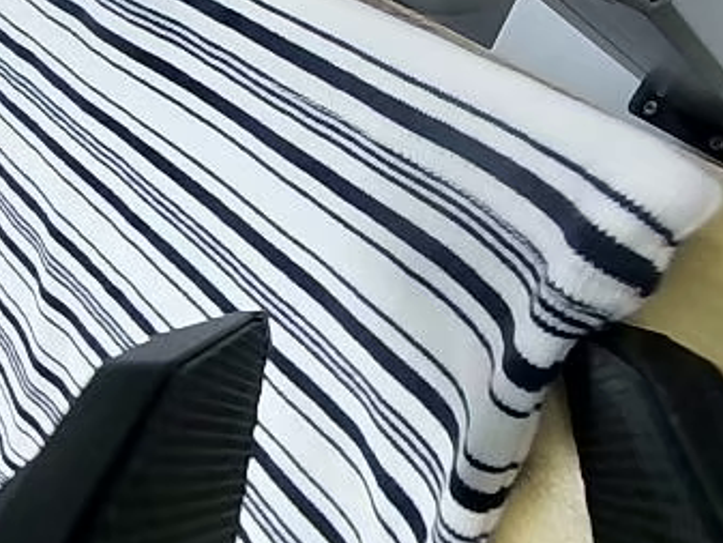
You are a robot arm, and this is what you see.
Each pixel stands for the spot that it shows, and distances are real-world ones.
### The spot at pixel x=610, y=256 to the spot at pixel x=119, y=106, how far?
5.3 inches.

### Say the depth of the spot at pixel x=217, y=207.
5.8 inches.

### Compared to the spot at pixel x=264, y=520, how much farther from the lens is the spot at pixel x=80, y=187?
1.6 inches.

